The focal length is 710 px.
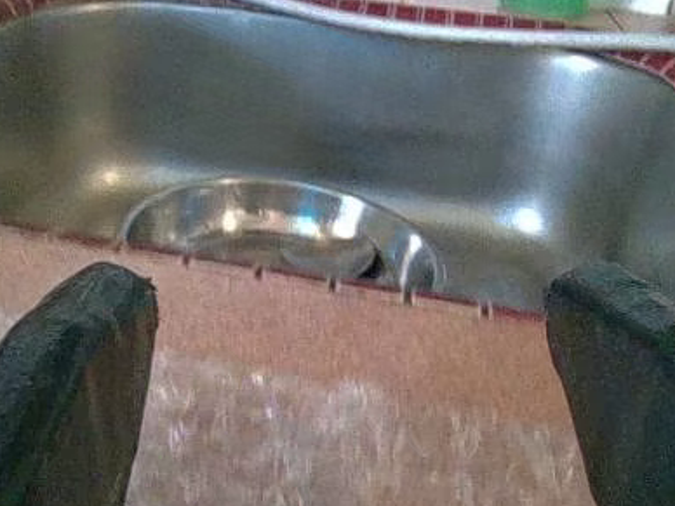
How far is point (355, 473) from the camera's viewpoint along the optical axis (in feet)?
0.430

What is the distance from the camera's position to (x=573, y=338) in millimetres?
99

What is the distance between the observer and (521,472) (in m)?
0.136

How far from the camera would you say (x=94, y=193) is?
484 millimetres

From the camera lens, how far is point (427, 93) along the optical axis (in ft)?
1.574

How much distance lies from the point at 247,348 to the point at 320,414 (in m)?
0.026

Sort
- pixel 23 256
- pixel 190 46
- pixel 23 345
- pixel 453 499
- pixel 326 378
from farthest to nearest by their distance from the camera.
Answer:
pixel 190 46, pixel 23 256, pixel 326 378, pixel 453 499, pixel 23 345

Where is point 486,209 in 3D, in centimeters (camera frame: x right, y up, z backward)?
(10.6, 3.2, -50.9)

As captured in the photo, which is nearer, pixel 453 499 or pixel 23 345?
pixel 23 345

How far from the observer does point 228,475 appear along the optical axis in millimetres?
126

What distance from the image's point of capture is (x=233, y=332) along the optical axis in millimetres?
162

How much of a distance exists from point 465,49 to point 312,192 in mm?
148

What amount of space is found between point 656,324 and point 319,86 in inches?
16.92

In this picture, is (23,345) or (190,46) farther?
(190,46)

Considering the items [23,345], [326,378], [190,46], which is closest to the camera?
[23,345]

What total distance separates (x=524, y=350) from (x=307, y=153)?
0.362 metres

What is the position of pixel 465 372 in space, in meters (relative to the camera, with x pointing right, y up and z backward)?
(0.029, -0.027, -0.160)

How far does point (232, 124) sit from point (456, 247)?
185 millimetres

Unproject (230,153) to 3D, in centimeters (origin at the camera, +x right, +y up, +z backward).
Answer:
(-8.1, 7.4, -51.6)

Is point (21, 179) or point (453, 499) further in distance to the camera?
point (21, 179)

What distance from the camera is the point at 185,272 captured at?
18.2cm

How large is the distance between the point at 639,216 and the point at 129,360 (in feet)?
1.287

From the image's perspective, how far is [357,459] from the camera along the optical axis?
13.4 cm
